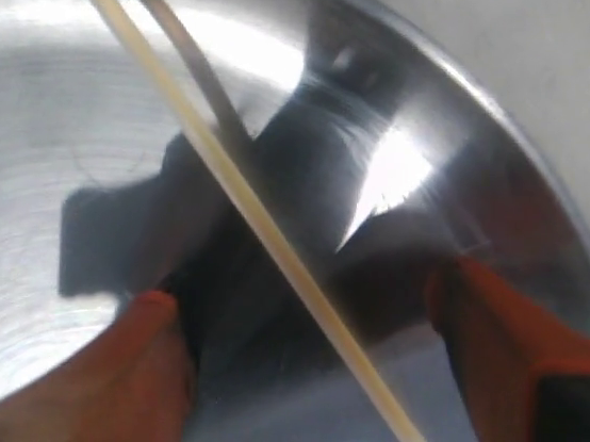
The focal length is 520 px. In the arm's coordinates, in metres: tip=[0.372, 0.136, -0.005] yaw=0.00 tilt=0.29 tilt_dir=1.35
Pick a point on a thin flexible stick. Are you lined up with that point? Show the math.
Thin flexible stick: at (339, 332)
Spot straight below the gripper: (321, 298)
Error right in the picture ~ 0.004 m
Error up in the picture ~ -0.009 m
Picture right, in the arm's axes = (cos(yaw), sin(yaw)) = (cos(0.00), sin(0.00)) = (1.000, 0.000)
Picture up, in the arm's axes = (-sin(yaw), cos(yaw)) = (0.000, 1.000)
Move = error right * picture right + error up * picture up = 0.004 * (1.000, 0.000) + (-0.009) * (0.000, 1.000) = (0.004, -0.009) m
New position = tip + move = (0.372, 0.136) + (0.004, -0.009) = (0.376, 0.127) m
Length of the move = sqrt(0.004**2 + (-0.009)**2) = 0.010 m
Lined up (within 0.02 m)? 0.010 < 0.02, so yes
